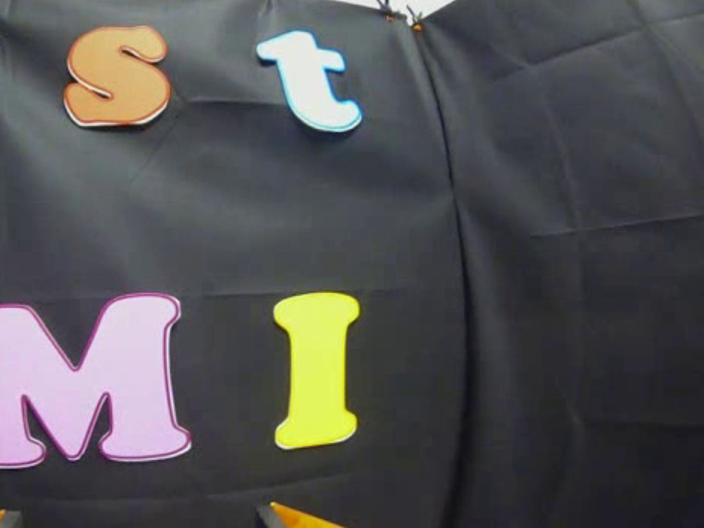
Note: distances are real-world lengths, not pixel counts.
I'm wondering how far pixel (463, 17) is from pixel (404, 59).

That's roughly 22.2 cm.

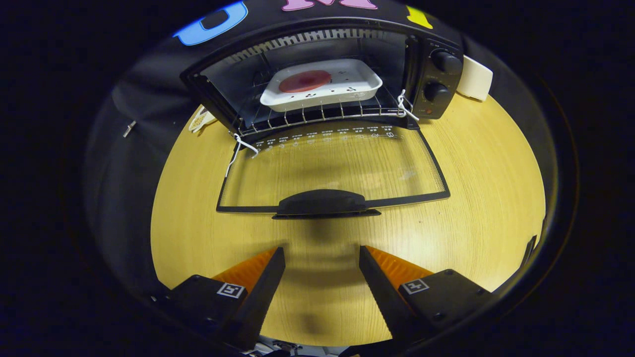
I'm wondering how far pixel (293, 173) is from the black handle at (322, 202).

That's roughly 8.1 cm.

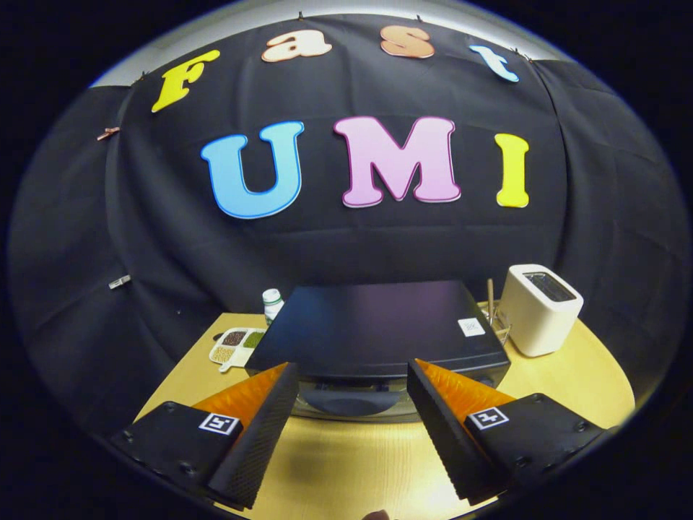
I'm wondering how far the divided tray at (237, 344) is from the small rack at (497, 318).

That's roughly 64.8 cm.

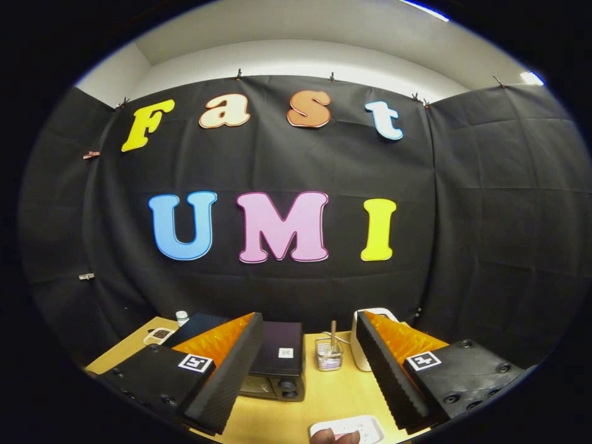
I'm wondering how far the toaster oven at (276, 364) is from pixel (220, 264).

That's roughly 55.8 cm.

